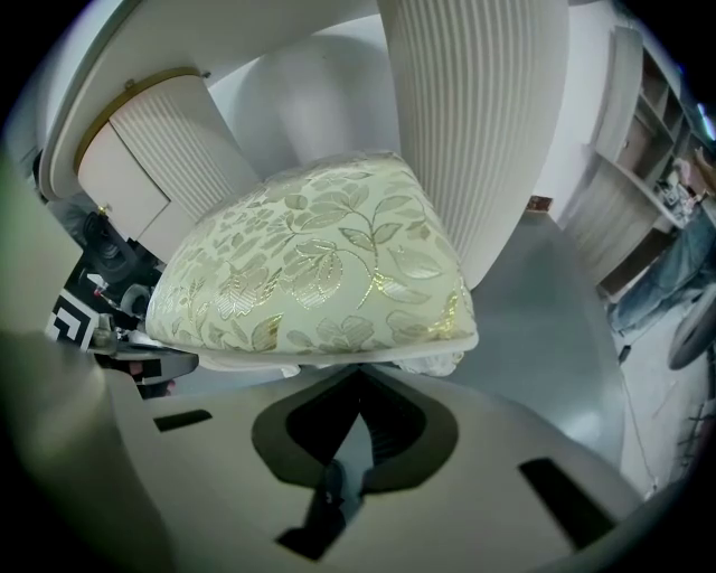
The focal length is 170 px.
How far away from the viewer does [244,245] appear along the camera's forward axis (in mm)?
110

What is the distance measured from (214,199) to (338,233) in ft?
1.28

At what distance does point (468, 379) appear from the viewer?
363 mm

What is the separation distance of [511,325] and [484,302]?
10.9 centimetres

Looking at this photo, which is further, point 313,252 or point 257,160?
point 257,160

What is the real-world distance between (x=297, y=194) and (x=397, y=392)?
160 mm

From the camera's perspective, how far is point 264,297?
0.09 m

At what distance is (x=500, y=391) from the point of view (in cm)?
32.4

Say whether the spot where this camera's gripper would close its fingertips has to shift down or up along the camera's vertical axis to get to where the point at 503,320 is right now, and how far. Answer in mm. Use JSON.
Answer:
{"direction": "down", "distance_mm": 60}

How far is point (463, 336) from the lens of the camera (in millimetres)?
76

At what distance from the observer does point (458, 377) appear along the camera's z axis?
1.222 feet

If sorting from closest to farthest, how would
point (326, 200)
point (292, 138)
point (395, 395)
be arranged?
point (395, 395), point (326, 200), point (292, 138)

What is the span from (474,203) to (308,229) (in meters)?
0.30

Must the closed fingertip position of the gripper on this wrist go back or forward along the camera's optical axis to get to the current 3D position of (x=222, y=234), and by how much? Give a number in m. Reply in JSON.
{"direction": "forward", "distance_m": 0.024}

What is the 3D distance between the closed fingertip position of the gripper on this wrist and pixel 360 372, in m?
0.01

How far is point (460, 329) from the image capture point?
75 mm

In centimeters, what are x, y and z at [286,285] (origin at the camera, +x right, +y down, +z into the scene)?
(-3.8, 0.1, 8.5)

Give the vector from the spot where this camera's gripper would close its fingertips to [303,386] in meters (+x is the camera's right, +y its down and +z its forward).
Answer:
(-0.021, -0.001, -0.031)

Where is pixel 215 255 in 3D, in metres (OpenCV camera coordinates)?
(-0.120, -0.023, 0.115)

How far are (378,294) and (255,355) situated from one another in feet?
0.26

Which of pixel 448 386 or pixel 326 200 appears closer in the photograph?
pixel 448 386

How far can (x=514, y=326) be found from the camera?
0.40 meters

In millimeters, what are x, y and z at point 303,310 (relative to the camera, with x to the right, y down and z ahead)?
(-27, 13, 79)

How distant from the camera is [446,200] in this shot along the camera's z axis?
0.891ft

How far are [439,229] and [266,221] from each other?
4.90 inches

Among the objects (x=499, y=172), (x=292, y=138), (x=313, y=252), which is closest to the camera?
(x=313, y=252)

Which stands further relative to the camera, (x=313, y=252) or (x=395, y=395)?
(x=313, y=252)
